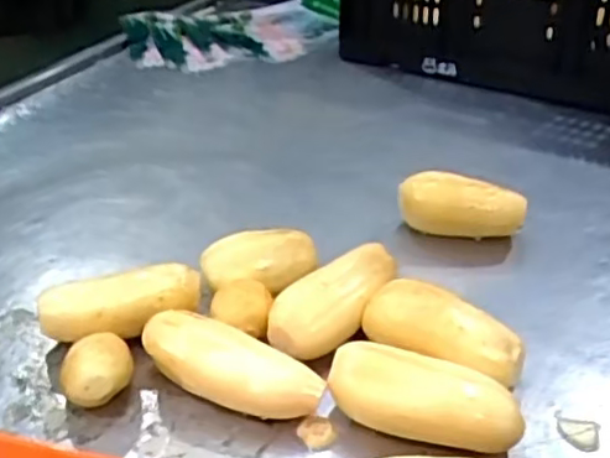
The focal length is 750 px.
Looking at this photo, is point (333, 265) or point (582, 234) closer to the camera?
point (333, 265)

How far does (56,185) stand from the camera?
1046mm

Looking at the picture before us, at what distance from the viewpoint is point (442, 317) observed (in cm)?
69.7

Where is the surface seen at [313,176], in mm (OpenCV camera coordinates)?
(12, -72, 1027)

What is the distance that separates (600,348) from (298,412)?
31.9cm

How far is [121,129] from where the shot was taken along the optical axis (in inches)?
47.38

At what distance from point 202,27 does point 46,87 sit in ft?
1.283

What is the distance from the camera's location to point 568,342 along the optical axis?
2.500 feet

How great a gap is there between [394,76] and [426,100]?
0.151 m

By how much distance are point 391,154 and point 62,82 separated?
0.637 metres

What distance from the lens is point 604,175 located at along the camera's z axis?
3.414 ft

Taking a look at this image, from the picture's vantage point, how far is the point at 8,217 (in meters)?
0.963

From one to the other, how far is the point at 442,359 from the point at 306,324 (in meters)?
0.128

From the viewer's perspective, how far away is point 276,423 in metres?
0.664

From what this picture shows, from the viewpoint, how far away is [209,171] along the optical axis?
3.528ft

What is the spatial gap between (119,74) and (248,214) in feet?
1.632

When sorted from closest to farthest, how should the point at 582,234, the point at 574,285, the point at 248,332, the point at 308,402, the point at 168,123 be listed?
the point at 308,402, the point at 248,332, the point at 574,285, the point at 582,234, the point at 168,123

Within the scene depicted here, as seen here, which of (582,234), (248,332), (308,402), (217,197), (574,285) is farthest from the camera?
(217,197)

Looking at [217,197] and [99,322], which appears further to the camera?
[217,197]

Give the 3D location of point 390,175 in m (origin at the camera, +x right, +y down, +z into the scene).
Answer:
(0.115, -0.073, 1.018)

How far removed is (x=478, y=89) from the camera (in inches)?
50.86

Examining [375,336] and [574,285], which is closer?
[375,336]

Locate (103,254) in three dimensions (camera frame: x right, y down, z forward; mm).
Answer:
(-240, 30, 894)
